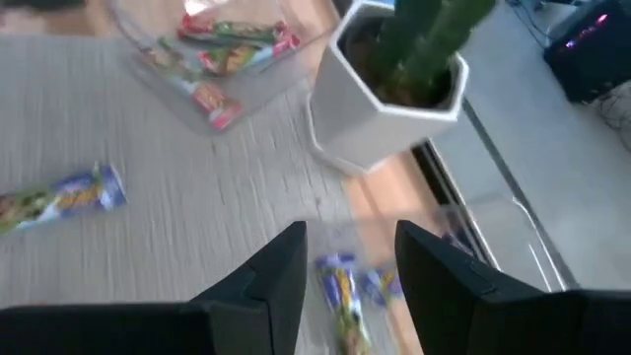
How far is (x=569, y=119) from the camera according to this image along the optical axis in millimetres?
2440

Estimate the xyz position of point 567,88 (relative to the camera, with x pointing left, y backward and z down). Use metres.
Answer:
(-1.992, -2.555, -0.728)

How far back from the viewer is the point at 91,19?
1.179 ft

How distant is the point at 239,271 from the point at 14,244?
29.3 centimetres

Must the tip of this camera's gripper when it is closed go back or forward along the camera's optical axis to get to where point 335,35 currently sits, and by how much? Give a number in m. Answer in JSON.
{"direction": "forward", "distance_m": 0.167}

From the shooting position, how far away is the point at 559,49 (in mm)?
2577

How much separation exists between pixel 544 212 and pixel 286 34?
2120 millimetres

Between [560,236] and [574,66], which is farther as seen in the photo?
[574,66]

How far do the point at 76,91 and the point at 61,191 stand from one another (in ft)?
0.359

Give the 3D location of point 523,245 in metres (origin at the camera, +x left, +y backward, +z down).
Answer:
(-0.271, -0.424, 0.088)

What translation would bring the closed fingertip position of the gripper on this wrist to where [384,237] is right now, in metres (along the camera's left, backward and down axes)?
(-0.064, -0.260, 0.048)

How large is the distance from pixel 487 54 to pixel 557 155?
0.899 metres

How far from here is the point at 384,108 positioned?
261 mm

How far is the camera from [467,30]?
0.821 ft

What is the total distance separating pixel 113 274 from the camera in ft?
0.884

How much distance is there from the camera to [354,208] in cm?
37.1

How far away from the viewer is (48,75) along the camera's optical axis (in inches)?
12.54

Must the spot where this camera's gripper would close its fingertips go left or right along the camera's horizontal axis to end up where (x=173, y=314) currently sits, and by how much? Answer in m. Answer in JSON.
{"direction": "left", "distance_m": 0.028}

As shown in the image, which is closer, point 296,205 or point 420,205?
point 296,205

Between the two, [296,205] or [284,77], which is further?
[284,77]

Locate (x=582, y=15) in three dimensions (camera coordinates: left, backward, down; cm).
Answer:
(-207.3, -251.2, -129.0)

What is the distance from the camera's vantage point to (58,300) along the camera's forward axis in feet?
0.822

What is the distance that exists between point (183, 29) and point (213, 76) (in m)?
0.074

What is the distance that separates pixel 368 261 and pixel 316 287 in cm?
6.4

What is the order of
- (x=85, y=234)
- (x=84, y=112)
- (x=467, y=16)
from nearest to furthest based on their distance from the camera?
(x=467, y=16), (x=85, y=234), (x=84, y=112)

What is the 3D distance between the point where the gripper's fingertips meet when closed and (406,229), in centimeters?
2.0

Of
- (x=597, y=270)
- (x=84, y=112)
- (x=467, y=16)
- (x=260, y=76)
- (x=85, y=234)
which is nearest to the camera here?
(x=467, y=16)
